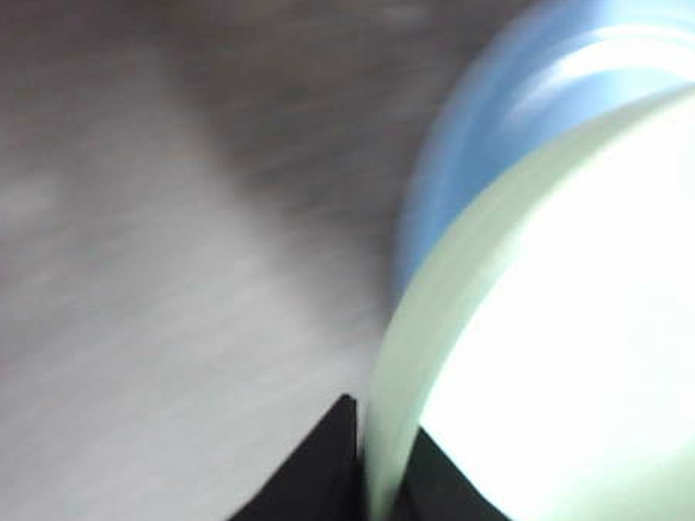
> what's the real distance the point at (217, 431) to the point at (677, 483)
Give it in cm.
Looks like 13.2cm.
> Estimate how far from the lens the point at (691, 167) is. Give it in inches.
It's about 5.7in away.
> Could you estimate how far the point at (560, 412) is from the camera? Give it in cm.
I'd say 17.1cm.
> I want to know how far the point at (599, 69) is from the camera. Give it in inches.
The point at (599, 69) sits about 9.1in away.
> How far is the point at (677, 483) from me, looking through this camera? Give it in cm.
Its depth is about 17.4cm.
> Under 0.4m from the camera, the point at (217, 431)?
yep
